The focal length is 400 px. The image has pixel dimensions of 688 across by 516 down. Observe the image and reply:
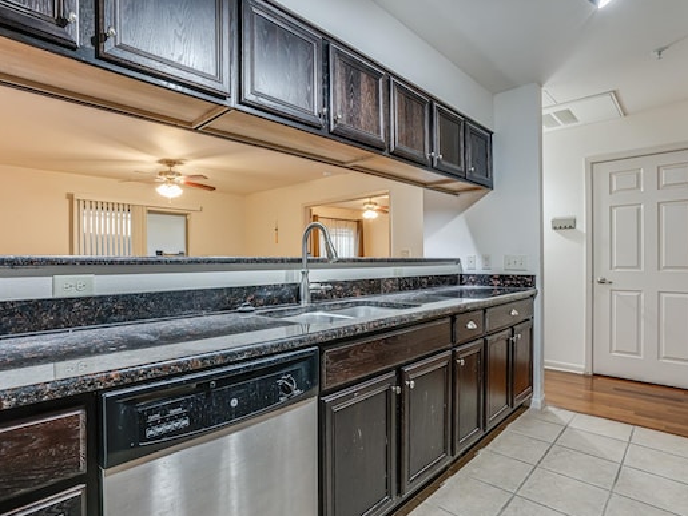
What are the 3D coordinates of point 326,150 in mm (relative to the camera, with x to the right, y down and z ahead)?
(-93, -560, 2099)

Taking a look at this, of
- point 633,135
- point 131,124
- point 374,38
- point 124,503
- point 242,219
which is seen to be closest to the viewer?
point 124,503

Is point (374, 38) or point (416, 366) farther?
point (374, 38)

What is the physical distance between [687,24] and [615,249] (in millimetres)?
1945

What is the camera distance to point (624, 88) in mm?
3210

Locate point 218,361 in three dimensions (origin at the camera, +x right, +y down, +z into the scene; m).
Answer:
(-0.32, 0.27, 1.02)

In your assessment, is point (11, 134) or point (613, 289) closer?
point (11, 134)

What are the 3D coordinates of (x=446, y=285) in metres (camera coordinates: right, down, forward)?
(0.83, 0.22, 3.30)

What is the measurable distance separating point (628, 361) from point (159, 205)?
4.59 meters

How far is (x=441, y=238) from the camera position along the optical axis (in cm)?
353

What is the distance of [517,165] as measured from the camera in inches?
123

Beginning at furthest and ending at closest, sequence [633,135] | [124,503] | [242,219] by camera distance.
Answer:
[242,219] → [633,135] → [124,503]

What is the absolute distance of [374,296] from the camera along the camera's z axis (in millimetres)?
2555

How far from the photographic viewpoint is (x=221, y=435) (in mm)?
1031

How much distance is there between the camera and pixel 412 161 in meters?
2.35

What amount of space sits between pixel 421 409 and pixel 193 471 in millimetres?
1093

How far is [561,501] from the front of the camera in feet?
6.08

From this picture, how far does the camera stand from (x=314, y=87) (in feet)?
5.75

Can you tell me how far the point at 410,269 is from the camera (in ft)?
9.85

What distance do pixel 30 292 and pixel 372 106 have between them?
5.44 feet

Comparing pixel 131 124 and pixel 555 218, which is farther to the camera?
pixel 555 218

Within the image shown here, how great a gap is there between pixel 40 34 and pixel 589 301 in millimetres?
4320

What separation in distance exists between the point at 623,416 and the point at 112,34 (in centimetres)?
361
